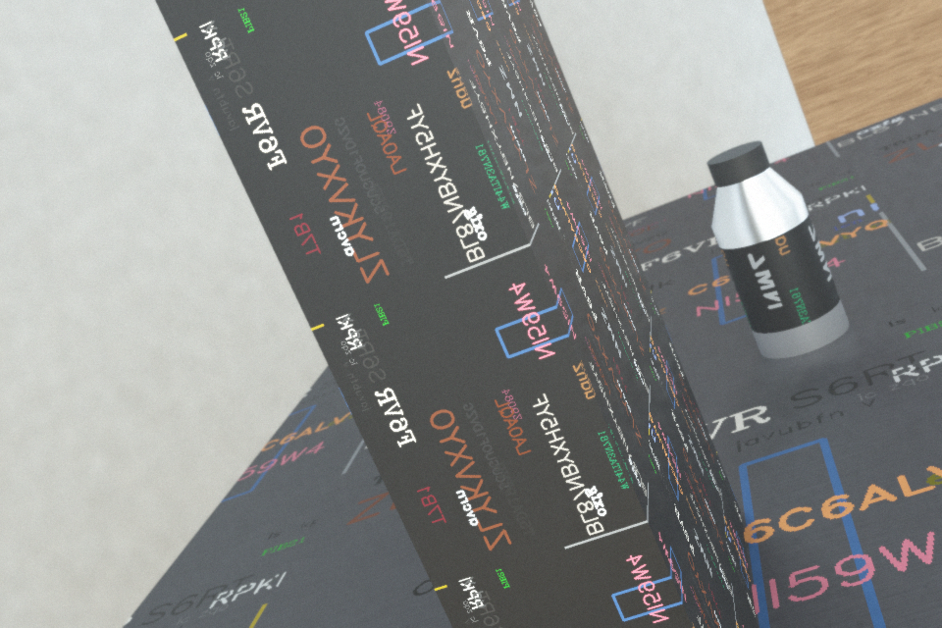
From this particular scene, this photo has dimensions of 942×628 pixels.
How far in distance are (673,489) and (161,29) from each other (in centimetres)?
310.2

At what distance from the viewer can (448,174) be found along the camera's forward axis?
27.6cm

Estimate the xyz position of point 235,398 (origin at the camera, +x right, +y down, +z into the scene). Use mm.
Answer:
(-617, 222, 3228)

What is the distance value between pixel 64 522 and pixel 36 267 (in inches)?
23.62

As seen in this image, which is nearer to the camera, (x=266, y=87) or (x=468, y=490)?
(x=266, y=87)

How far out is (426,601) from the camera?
0.551 meters

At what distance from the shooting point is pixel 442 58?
10.56 inches

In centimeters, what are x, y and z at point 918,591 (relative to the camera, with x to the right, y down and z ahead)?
(14.6, 9.0, 40.3)

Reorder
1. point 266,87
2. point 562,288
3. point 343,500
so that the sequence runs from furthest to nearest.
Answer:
point 343,500, point 562,288, point 266,87

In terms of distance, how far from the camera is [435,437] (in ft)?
0.966

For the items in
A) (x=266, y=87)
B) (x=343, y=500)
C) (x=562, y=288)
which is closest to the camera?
(x=266, y=87)

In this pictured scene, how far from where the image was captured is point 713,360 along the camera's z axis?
2.266 feet

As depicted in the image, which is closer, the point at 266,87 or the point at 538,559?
the point at 266,87

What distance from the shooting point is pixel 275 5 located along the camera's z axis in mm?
270

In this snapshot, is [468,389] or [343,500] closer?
[468,389]

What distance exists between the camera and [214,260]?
3.241 metres

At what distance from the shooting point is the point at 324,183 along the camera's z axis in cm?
28.0

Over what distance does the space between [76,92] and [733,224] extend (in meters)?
2.687

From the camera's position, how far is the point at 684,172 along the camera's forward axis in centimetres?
474.1

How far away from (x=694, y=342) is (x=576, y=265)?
41.8cm

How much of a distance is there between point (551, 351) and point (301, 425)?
672 millimetres

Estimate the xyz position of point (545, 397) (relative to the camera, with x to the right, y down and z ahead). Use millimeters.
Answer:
(17, 20, 288)

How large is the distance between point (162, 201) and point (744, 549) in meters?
2.858
